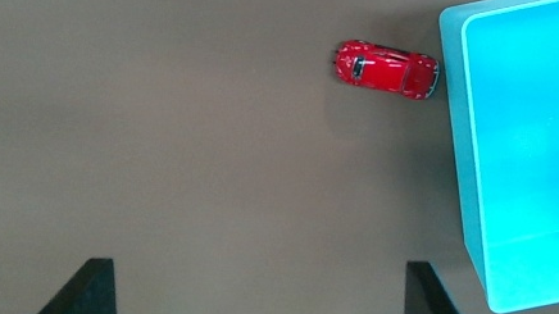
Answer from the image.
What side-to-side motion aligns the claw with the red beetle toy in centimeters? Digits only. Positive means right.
10.6

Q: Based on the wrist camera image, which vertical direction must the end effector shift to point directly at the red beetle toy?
up

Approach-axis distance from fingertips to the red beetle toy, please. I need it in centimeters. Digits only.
35.0

